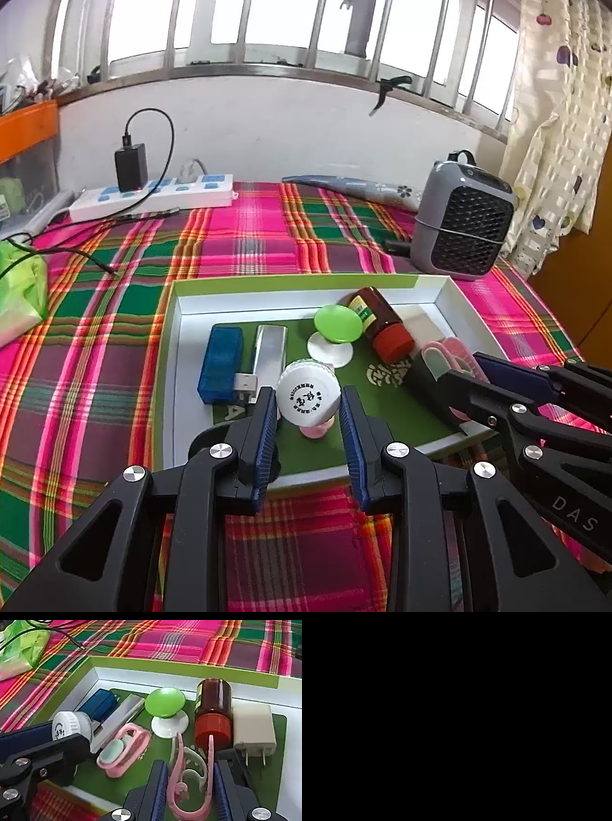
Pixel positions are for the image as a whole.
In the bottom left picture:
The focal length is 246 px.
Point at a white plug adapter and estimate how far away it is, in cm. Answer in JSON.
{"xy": [253, 728], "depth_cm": 18.2}
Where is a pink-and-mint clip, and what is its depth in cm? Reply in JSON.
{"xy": [121, 754], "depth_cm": 17.8}
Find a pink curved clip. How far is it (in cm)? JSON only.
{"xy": [192, 817], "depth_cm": 10.7}
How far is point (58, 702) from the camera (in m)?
0.223
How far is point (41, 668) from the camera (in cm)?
32.4
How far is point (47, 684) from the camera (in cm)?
29.3
